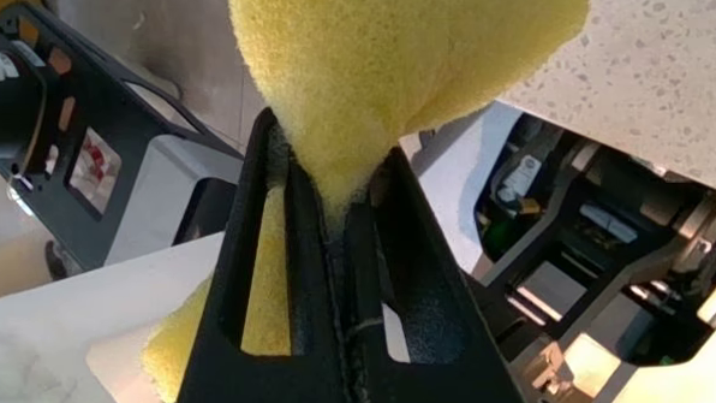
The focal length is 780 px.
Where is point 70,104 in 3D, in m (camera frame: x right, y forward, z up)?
(-0.228, 0.588, 0.077)

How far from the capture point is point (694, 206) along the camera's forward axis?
1.046 meters

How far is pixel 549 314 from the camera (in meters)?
1.000

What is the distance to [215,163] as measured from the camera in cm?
52.5

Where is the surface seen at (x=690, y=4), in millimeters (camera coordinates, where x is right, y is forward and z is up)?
(117, 292, 71)

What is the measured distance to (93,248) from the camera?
1.909 feet

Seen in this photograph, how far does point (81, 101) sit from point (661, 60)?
1.413 ft

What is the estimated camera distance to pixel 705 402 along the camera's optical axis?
1062 mm

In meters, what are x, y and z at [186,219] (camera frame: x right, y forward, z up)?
(-0.118, 0.523, -0.012)

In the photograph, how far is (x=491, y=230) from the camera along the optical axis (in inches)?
46.59

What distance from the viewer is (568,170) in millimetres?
1084

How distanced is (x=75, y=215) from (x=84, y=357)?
0.306 m

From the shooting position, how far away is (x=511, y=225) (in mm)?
1164

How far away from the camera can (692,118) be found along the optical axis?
306mm
